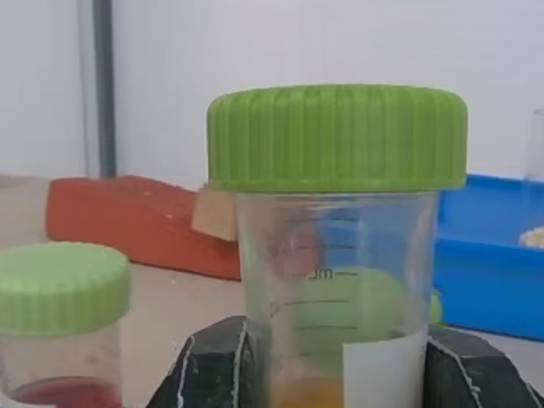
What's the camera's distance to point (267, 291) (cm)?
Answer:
Roughly 8.1 centimetres
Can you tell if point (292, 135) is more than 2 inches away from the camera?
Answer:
Yes
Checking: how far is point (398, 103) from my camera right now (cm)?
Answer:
Roughly 7.3 centimetres
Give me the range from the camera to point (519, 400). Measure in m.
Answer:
Roughly 0.069 metres
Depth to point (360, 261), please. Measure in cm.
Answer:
Roughly 7.7 centimetres
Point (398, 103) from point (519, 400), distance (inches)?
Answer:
Roughly 1.4 inches
